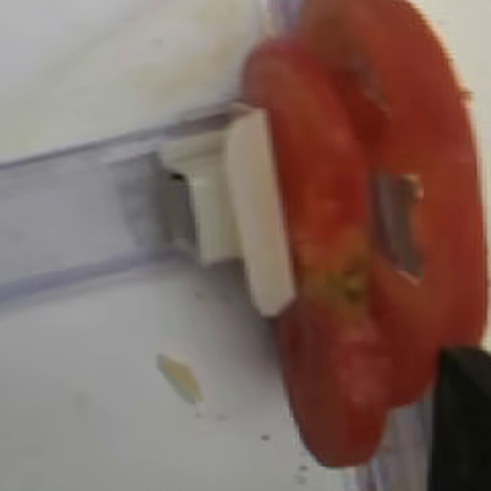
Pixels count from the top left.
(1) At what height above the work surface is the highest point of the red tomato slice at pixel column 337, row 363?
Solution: Approx. 5.6 centimetres.
